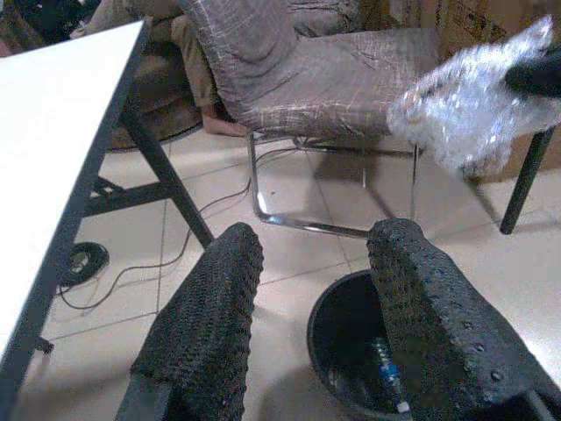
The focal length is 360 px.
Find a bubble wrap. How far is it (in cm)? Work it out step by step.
Pixel: (460, 113)
Endpoints: (457, 53), (514, 137)
Size in pixels = √((514 − 457)² + (137 − 53)²) = 102 px
Actual size ≈ 7.1 cm
Distance = focal length × actual size ÷ size in pixels = 360 × 7.1 ÷ 102 = 25.1 cm
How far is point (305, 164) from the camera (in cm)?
124.7
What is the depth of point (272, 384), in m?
0.804
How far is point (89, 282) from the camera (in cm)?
108.2
